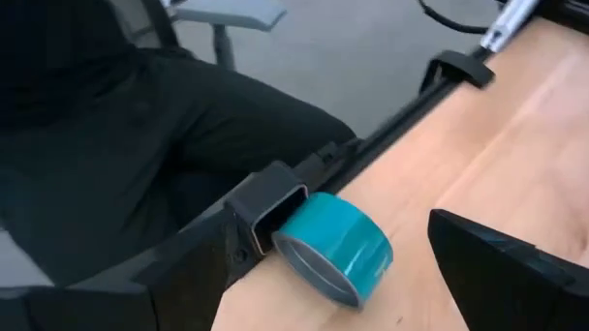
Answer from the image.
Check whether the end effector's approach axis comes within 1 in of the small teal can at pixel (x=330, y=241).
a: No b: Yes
a: No
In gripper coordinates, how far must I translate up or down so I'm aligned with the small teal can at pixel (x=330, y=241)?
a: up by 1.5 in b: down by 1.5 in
b: down by 1.5 in
